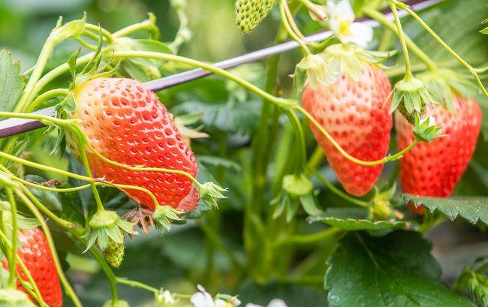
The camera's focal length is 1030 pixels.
The object referred to as the strawberry at (134,139) is roughly 5.2 centimeters long.
The object referred to as the strawberry calyx at (338,64) is roughly 3.4 centimeters long.
The strawberry at (134,139) is approximately 3.0 centimeters in width.
The distance separating the small green strawberry at (115,251) and the strawberry at (134,139) is roughly 3.6 centimeters.
A string stretched from the green leaf at (357,220) to the curved stem at (348,155) would measure 2.6 centimeters.
